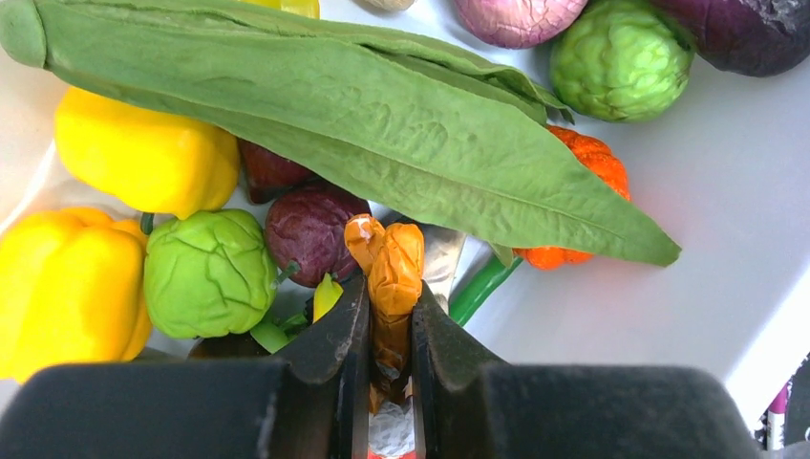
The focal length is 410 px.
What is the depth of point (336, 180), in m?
0.18
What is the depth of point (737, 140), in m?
0.19
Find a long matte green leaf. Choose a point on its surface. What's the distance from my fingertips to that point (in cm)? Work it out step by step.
Where the fingertips would meet: pixel (392, 285), depth ~ 14.9 cm
Long matte green leaf: pixel (434, 150), depth ~ 17.2 cm
Forward = object depth - fingertip depth = 17.2 - 14.9 = 2.3 cm
Right of the fingertips ~ 1.7 cm
Down from the fingertips ~ -5.3 cm
Distance = sqrt(forward**2 + right**2 + down**2) = sqrt(2.3**2 + 1.7**2 + (-5.3)**2) = 6.0 cm
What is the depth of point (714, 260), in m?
0.17
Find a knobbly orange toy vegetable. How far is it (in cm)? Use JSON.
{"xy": [546, 258], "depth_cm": 21.1}
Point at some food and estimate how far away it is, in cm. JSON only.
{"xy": [74, 319], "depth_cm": 18.9}
